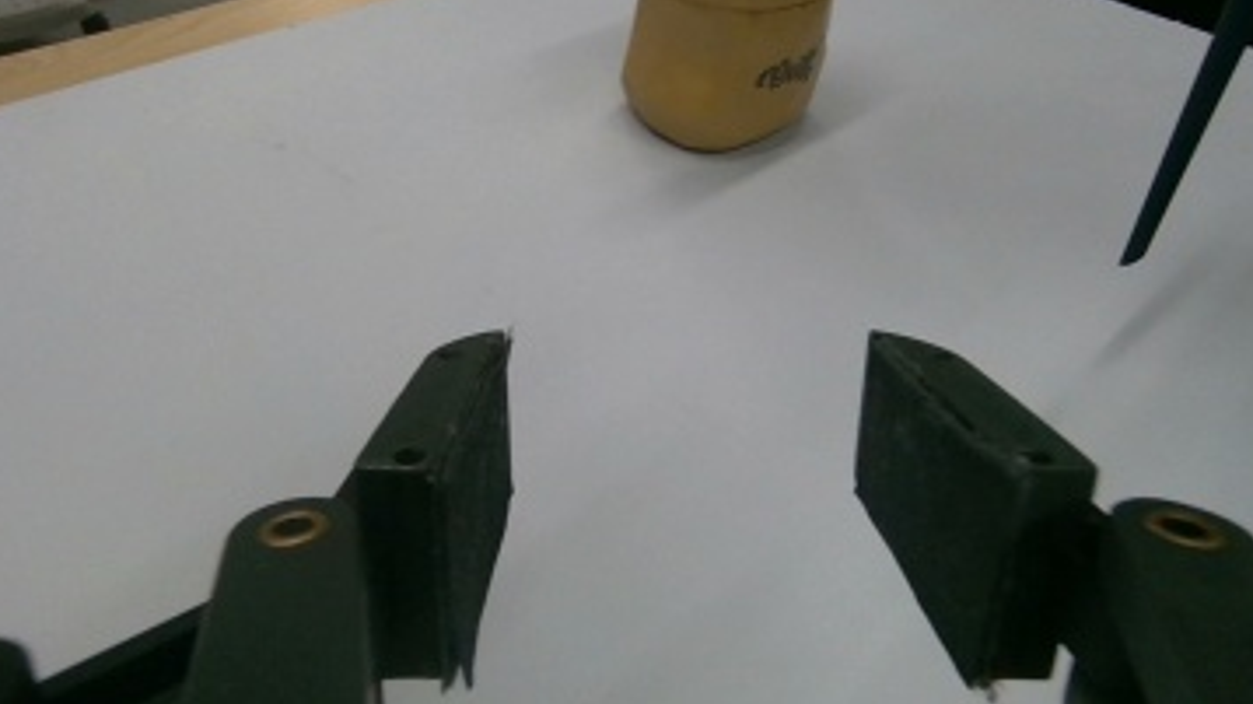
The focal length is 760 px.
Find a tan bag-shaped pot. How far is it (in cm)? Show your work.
Position in the image: (726, 50)
Edge pixels: (638, 13), (824, 49)
Size in the image = sqrt((824 - 638)^2 + (49 - 13)^2) = 189 px
Physical size: about 7.5 cm
Depth = focal length * physical size / size in the image = 760 * 7.5 / 189 = 30.2 cm
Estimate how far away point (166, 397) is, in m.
0.221
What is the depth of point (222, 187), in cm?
28.9
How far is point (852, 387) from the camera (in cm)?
23.3
